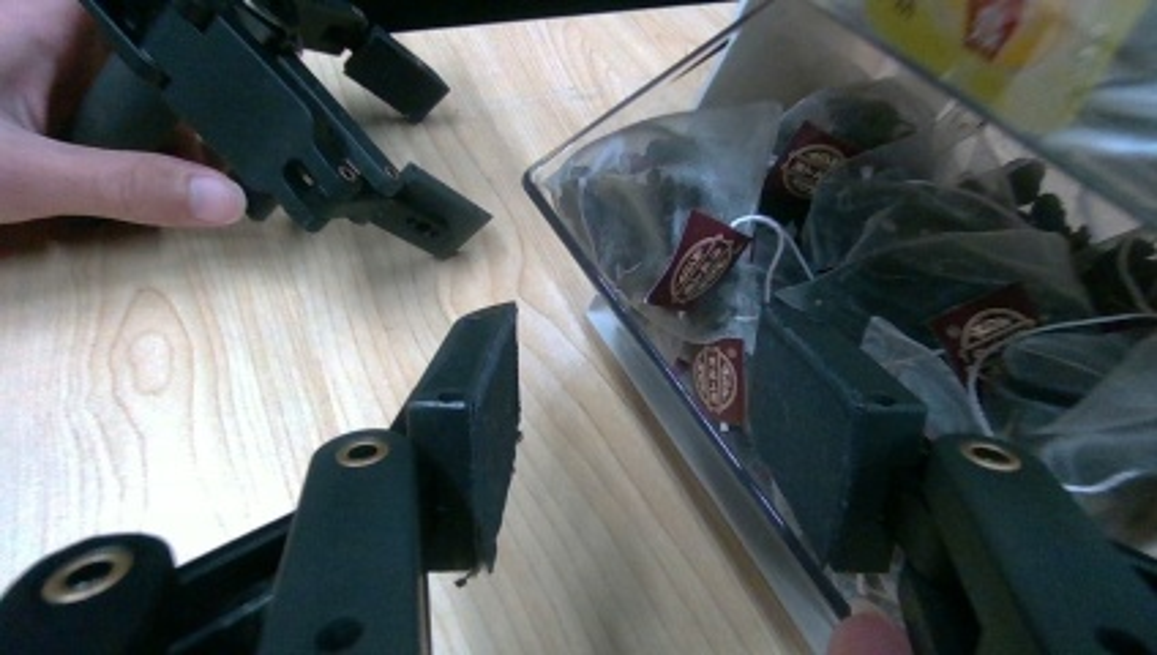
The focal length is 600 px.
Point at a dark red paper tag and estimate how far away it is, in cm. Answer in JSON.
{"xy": [713, 244], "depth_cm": 13.4}
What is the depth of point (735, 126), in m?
0.145
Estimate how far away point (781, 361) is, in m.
0.090
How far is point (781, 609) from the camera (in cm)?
16.2
